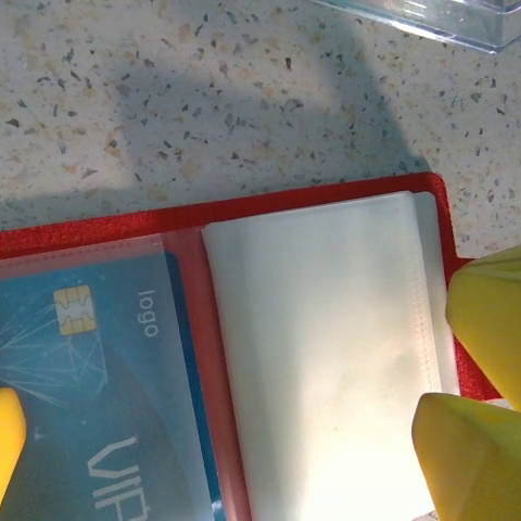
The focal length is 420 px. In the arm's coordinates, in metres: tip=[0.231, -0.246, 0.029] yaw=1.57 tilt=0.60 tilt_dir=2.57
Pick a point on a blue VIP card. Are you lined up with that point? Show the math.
Blue VIP card: pixel (79, 369)
Going straight down, the gripper lands at: (194, 395)
Offset right in the picture: about -0.028 m
Offset up in the picture: about 0.008 m
Picture right, in the arm's axes = (cos(yaw), sin(yaw)) = (cos(1.57), sin(1.57)) = (0.001, 1.000)
Picture up, in the arm's axes = (-sin(yaw), cos(yaw)) = (-1.000, 0.001)
Move = offset right * picture right + offset up * picture up = -0.028 * (0.001, 1.000) + 0.008 * (-1.000, 0.001) = (-0.008, -0.028) m
Target = tip + move = (0.231, -0.246) + (-0.008, -0.028) = (0.223, -0.274) m
Distance to move = sqrt((-0.008)^2 + (-0.028)^2) = 0.029 m
Lined up (within 0.02 m)? 0.029 >= 0.02, so no
